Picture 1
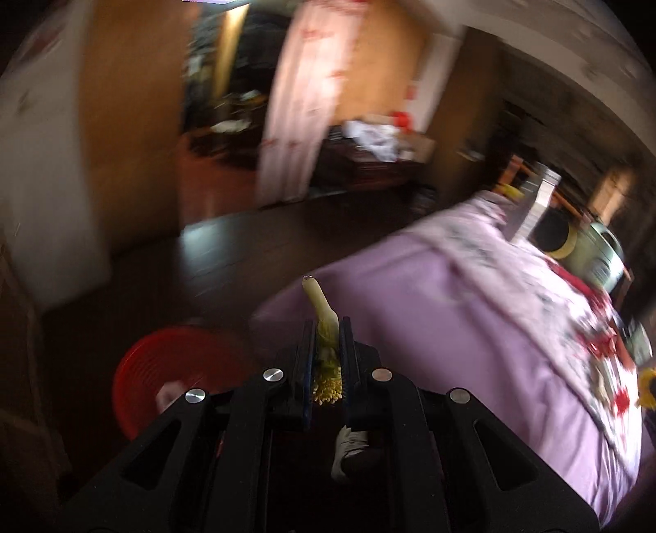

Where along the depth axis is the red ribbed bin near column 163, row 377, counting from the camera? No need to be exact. 36 centimetres.
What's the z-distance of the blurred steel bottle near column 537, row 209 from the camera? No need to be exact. 43 centimetres.
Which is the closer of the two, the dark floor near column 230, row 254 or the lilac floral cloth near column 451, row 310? The lilac floral cloth.
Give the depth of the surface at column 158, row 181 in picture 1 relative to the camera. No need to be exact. 117 centimetres.
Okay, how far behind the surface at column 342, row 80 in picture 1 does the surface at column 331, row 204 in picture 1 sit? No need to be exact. 56 centimetres.
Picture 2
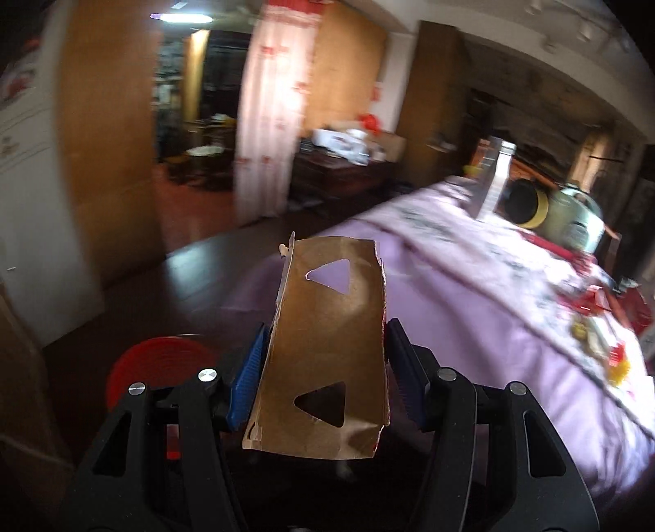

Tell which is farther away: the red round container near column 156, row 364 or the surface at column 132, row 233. The surface at column 132, row 233.
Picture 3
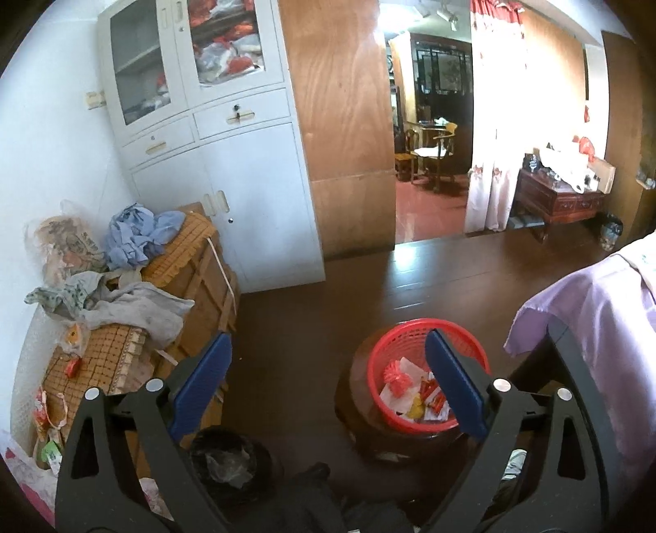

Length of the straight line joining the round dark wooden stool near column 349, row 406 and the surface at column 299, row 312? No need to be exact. 77 centimetres.
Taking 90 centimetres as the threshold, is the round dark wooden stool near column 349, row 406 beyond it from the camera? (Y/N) N.
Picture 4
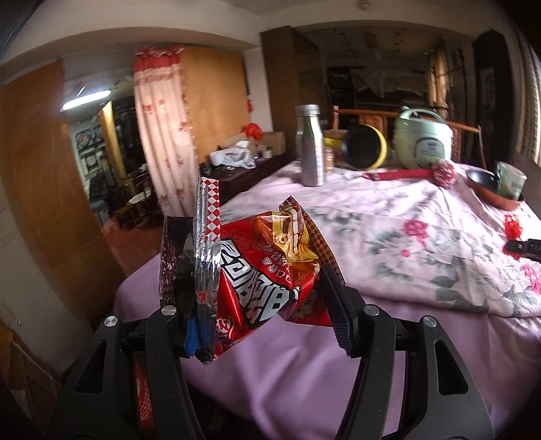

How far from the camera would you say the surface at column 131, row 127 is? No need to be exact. 300 centimetres.
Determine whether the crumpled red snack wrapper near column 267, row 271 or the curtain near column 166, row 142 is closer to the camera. The crumpled red snack wrapper.
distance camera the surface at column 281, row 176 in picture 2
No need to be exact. 192 centimetres.
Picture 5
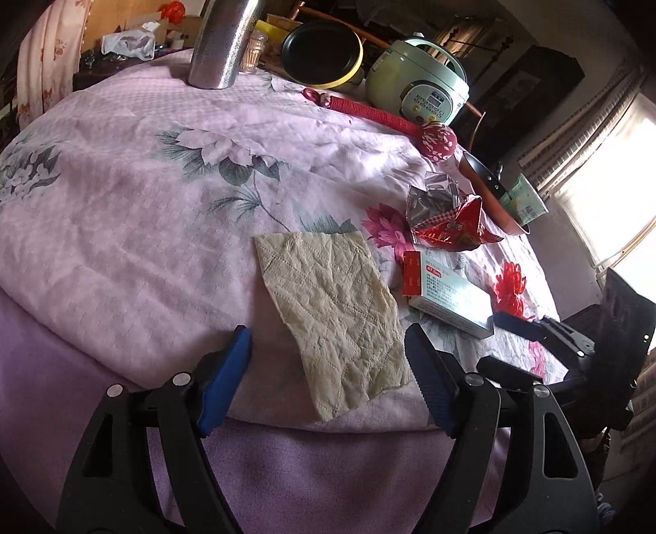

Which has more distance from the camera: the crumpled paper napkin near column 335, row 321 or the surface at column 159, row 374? The crumpled paper napkin near column 335, row 321.
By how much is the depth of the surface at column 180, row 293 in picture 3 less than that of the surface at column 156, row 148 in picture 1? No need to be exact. 28 centimetres.
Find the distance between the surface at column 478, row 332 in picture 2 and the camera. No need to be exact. 24 centimetres.
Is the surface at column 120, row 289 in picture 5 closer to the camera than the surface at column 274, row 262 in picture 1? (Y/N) Y.
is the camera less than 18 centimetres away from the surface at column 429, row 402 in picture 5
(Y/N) Y.
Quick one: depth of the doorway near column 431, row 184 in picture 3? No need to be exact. 276 centimetres.
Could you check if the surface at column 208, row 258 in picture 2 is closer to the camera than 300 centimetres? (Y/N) Y.
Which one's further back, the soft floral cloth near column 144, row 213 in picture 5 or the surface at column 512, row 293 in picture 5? The surface at column 512, row 293 in picture 5.
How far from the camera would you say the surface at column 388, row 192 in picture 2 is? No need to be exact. 246 centimetres.
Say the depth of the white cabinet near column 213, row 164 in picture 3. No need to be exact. 95 centimetres.
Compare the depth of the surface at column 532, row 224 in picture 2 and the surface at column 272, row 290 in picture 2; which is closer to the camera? The surface at column 272, row 290 in picture 2.
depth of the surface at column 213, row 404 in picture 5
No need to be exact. 7 centimetres.
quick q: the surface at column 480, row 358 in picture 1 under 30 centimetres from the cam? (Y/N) Y.
